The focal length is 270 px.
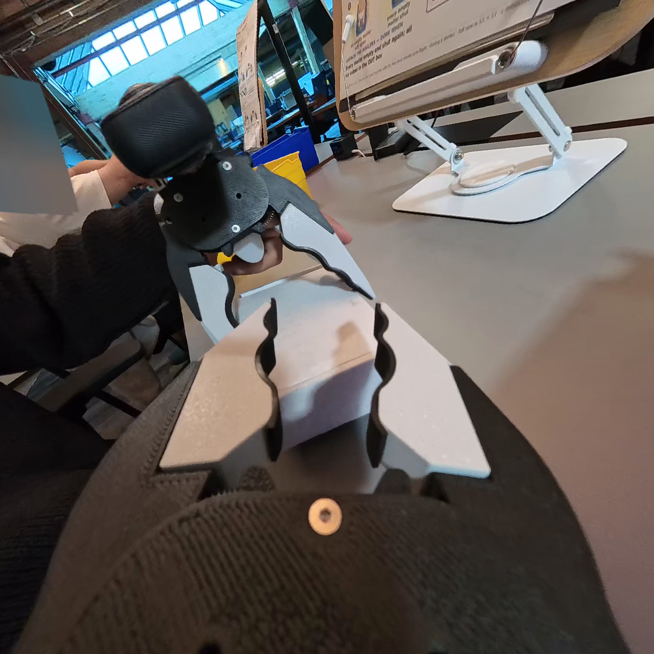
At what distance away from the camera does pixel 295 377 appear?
17.0 cm

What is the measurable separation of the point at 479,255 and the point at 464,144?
1.205 ft

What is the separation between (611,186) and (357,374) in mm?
319

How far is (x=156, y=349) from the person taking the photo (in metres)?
1.086

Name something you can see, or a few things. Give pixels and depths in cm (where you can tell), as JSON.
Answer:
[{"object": "grey table", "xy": [495, 318], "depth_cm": 21.8}, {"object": "dark sleeve", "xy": [71, 283], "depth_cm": 28.7}, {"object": "yellow bin", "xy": [286, 170]}, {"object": "white stand", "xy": [513, 177], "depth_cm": 33.3}, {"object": "blue bin", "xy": [293, 148]}]

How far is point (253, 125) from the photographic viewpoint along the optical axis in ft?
4.000

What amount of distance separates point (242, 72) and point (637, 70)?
1.878 metres

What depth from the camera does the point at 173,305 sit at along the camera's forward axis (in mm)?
1056

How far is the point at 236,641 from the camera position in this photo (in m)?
0.037

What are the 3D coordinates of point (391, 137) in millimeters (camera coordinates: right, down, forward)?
(160, -467, 677)

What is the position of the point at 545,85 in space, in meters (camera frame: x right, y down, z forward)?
(1.330, -1.471, 1.672)

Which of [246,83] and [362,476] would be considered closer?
[362,476]

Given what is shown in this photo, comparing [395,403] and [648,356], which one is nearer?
[395,403]

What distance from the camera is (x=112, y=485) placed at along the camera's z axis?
0.058 m

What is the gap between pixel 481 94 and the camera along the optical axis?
0.232m

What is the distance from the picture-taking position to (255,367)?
89 millimetres

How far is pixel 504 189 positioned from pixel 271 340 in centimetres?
37.0

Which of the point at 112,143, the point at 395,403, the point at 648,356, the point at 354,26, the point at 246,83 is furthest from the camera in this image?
the point at 246,83
